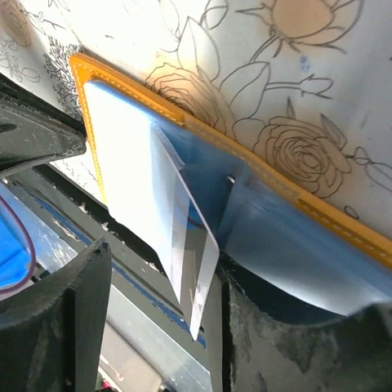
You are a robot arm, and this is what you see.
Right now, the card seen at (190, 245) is 0.023 m from the gripper tips.
